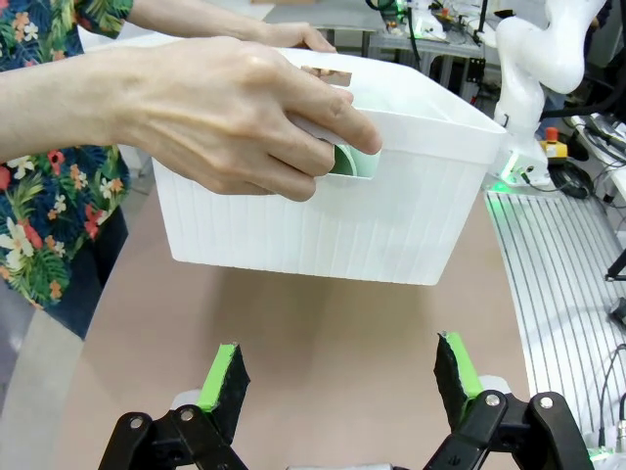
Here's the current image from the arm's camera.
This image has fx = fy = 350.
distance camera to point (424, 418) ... 36.8 centimetres.
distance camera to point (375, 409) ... 37.6 centimetres.
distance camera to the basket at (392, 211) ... 27.2 centimetres.
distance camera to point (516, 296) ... 62.7 centimetres.
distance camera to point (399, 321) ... 44.7 centimetres.
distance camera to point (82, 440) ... 32.8 centimetres.
